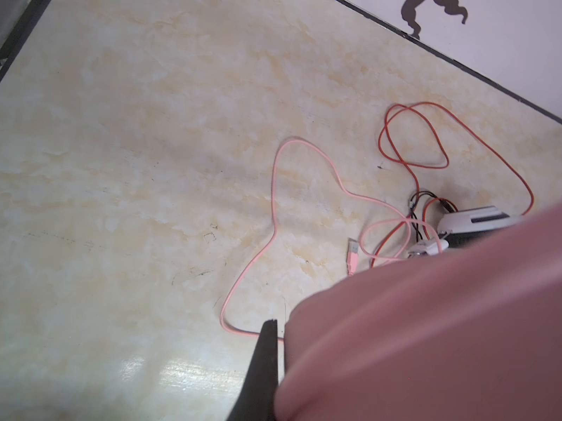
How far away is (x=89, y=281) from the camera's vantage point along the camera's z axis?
0.28 metres

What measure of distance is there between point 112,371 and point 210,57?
40.8 cm

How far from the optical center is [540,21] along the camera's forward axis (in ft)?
1.48

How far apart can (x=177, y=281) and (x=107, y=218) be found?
11.2 cm

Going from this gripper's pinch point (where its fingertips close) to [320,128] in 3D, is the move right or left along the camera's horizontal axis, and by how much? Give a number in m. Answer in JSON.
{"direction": "right", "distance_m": 0.067}

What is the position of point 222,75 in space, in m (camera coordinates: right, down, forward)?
(-0.091, -0.197, 0.360)

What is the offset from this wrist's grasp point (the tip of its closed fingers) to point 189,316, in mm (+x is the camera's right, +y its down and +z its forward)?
(-114, 77, 204)

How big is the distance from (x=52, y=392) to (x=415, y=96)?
26.64 inches

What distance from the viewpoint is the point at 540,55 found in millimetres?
505

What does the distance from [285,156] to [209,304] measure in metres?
0.23

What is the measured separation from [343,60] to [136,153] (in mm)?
381

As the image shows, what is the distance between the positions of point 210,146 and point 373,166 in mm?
275

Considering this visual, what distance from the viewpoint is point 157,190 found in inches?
12.24

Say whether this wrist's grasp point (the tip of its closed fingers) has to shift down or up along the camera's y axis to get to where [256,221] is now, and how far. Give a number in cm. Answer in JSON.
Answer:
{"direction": "up", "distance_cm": 3.3}

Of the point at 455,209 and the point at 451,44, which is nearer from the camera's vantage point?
the point at 455,209

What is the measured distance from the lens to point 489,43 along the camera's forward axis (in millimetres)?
503

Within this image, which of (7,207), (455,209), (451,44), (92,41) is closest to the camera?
(7,207)

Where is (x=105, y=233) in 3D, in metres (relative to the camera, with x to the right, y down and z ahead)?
(-0.213, 0.026, 0.288)

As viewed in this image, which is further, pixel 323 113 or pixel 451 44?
pixel 451 44

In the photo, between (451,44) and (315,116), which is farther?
(451,44)

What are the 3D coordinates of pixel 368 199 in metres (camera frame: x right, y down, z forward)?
(0.148, -0.018, 0.396)

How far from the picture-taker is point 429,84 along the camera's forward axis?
18.97 inches

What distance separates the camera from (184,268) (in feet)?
1.01

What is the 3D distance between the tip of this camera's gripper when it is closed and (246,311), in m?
0.24

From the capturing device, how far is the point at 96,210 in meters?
0.29

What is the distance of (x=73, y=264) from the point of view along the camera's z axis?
0.904 ft

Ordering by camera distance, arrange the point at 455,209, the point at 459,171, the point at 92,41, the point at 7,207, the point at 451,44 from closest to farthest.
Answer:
the point at 7,207
the point at 92,41
the point at 455,209
the point at 459,171
the point at 451,44
